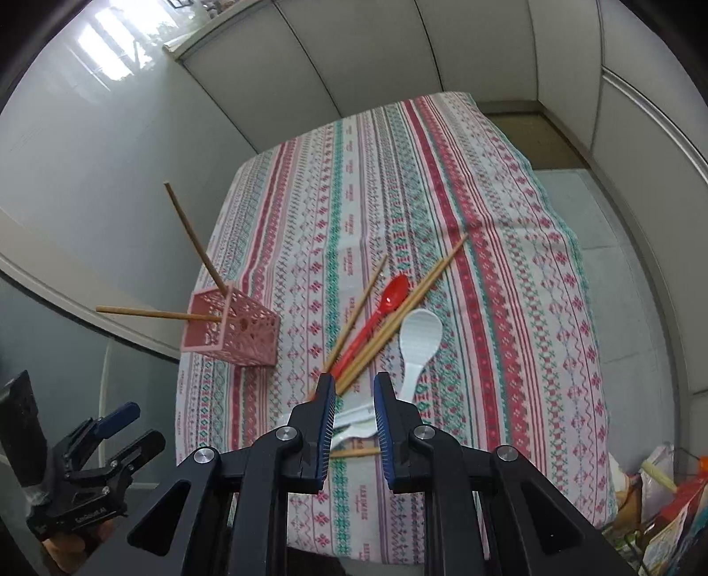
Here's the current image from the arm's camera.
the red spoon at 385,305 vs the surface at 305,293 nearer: red spoon at 385,305
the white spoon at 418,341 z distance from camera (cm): 28.0
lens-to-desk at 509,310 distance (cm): 25.8
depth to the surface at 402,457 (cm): 7.0
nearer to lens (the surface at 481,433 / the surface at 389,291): surface at 481,433
